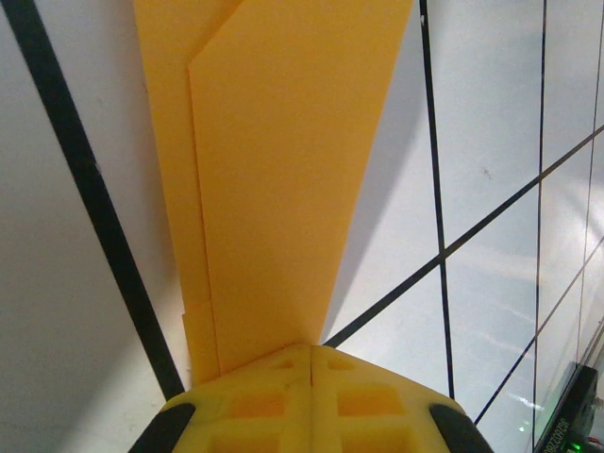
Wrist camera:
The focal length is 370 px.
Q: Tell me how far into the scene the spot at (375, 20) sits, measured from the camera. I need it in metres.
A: Approximately 0.088 m
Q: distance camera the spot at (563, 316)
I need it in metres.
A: Approximately 0.267 m
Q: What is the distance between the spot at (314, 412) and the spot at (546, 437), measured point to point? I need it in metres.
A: Approximately 0.314 m
